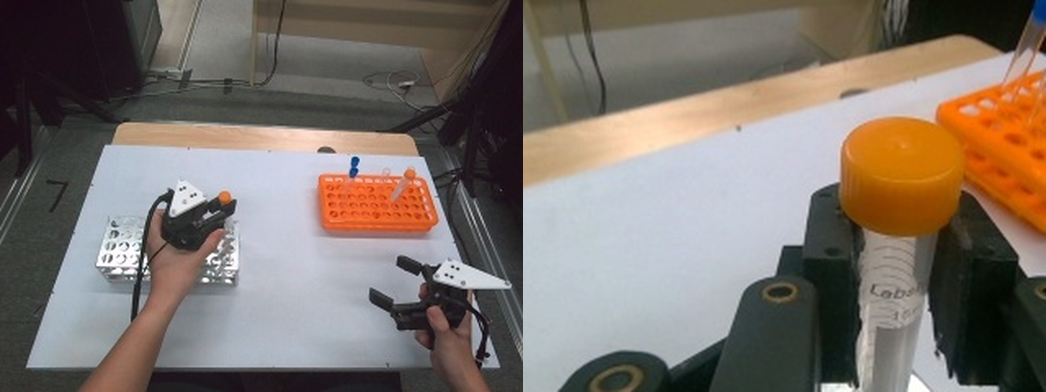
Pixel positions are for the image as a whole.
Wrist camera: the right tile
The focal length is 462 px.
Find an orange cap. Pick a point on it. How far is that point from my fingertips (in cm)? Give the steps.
Where the fingertips would meet: pixel (882, 224), depth ≈ 11.2 cm
Orange cap: pixel (901, 176), depth ≈ 8.0 cm
Forward = object depth - fingertip depth = 8.0 - 11.2 = -3.2 cm
Right of the fingertips ≈ 0.0 cm
Down from the fingertips ≈ -0.9 cm
Straight-line distance = √(forward² + right² + down²) = √((-3.2)² + 0.0² + (-0.9)²) = 3.3 cm
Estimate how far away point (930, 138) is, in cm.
8.9
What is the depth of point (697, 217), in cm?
29.8
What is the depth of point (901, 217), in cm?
8.3
